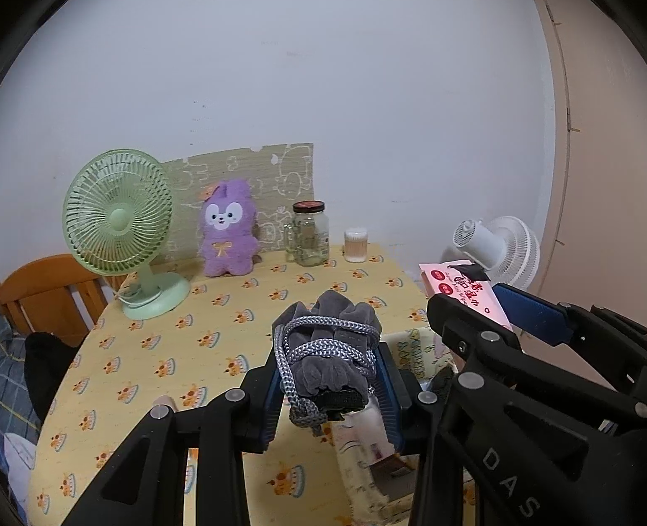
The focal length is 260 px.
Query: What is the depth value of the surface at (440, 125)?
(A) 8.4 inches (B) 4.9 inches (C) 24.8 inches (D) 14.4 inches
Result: C
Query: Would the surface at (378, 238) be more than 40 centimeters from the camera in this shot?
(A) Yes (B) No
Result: A
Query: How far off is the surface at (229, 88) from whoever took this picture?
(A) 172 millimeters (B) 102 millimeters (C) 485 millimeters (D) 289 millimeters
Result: C
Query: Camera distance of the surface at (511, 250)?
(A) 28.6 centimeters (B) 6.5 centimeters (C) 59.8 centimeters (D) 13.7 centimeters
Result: C
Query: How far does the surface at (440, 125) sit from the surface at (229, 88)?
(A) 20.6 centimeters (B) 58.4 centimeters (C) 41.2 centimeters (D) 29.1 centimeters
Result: B
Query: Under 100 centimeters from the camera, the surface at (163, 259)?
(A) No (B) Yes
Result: B
